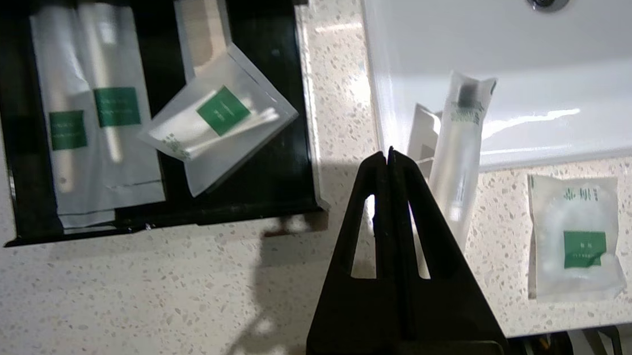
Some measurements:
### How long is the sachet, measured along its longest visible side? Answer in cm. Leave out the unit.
9.0

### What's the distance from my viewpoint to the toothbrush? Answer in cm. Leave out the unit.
27.6

